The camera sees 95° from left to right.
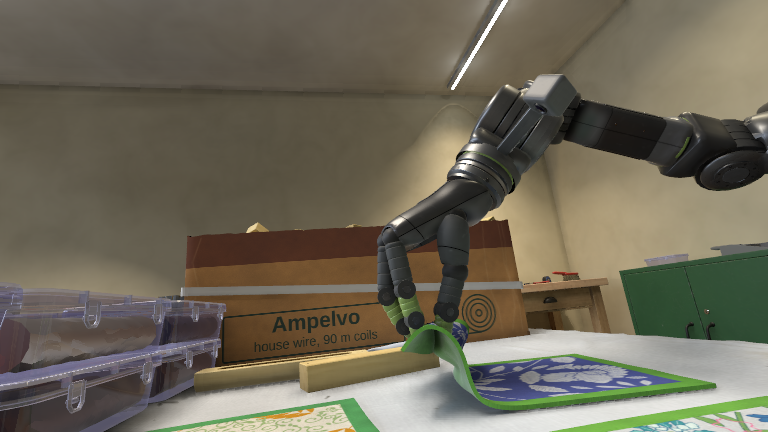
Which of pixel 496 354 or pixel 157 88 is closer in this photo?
pixel 496 354

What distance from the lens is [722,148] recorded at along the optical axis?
570mm

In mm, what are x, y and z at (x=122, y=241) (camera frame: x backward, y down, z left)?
(-2499, 180, 1849)

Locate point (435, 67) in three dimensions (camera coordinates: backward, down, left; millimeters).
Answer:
(-2926, -1229, -426)

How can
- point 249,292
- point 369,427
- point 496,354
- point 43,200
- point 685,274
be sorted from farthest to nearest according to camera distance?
1. point 43,200
2. point 685,274
3. point 249,292
4. point 496,354
5. point 369,427

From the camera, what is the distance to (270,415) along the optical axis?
9.90 inches

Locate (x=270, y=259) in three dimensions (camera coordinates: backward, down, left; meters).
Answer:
(-0.572, 0.070, 0.184)

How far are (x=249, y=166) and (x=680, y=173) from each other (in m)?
2.72

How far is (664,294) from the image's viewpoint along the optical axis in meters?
1.78

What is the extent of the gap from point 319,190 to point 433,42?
1.43 metres

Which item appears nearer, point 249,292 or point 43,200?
point 249,292

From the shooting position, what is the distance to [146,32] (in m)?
2.31

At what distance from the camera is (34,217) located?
2.44 metres

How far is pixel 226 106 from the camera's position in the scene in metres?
2.91

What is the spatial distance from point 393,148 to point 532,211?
1.36 meters

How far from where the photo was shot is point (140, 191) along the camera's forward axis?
261.0 cm

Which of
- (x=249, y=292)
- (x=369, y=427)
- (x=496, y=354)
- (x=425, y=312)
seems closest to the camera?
(x=369, y=427)

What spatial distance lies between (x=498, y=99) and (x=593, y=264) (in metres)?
2.97

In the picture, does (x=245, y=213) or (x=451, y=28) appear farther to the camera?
(x=245, y=213)

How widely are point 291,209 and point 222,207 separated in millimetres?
509

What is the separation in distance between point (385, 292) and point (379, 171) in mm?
2728

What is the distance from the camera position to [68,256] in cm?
241.4

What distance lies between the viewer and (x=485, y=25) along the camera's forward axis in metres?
2.48
